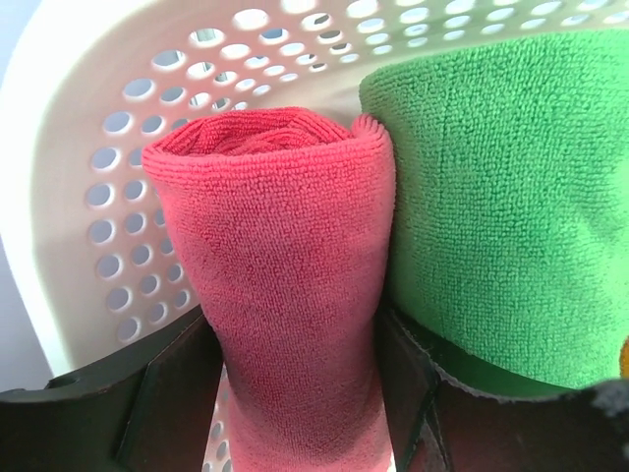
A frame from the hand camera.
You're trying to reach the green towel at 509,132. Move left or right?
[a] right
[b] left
[a] right
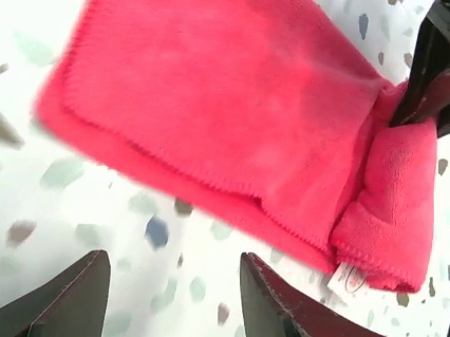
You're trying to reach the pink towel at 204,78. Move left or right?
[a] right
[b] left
[a] right
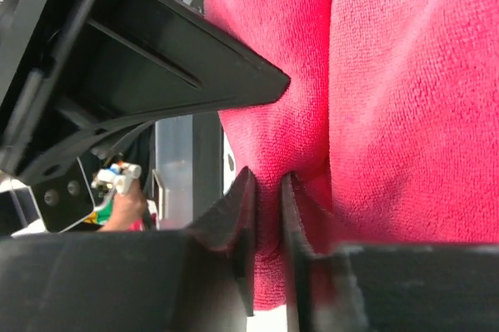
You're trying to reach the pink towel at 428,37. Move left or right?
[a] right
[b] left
[a] right
